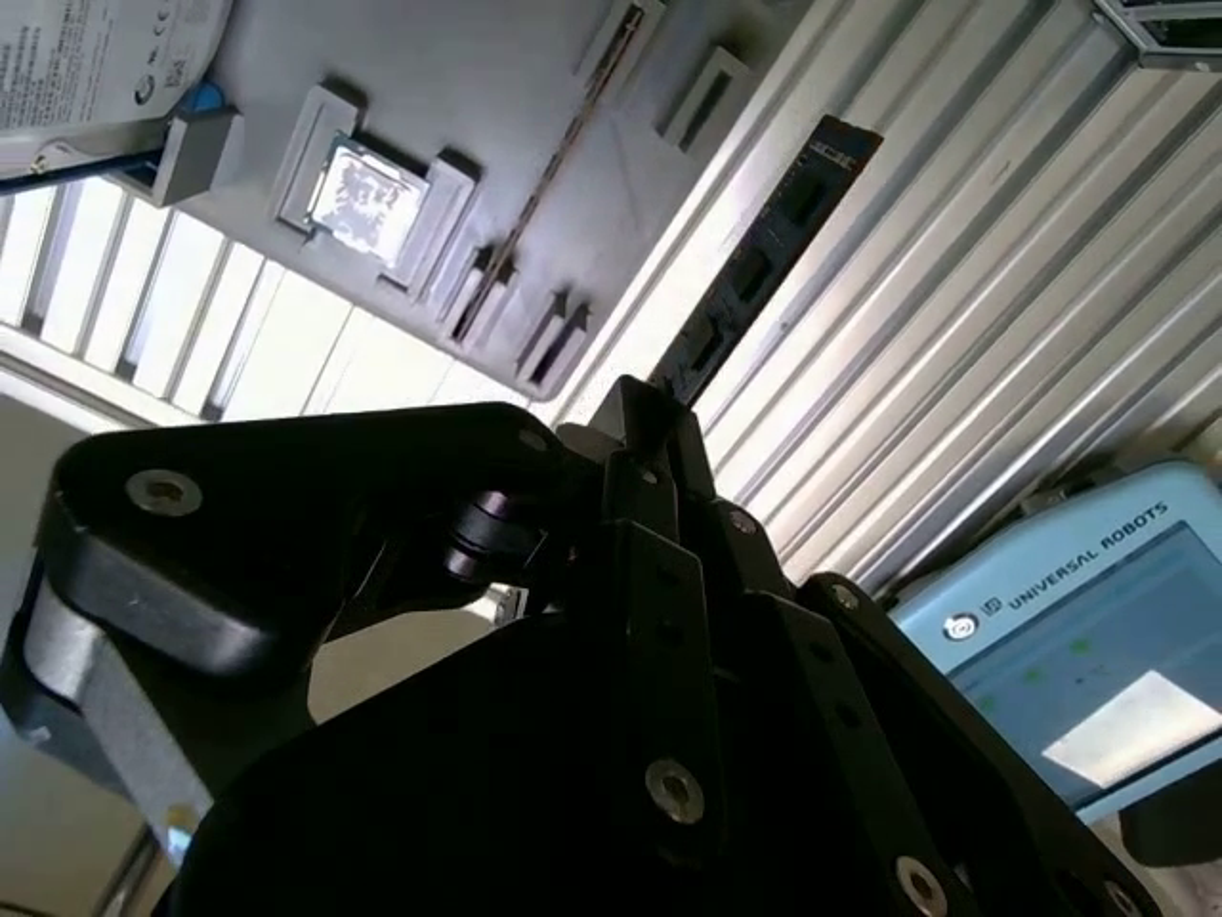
approx. length of the ram:
6.0 centimetres
farther from lens, the ram or the ribbed metal counter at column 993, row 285:
The ribbed metal counter
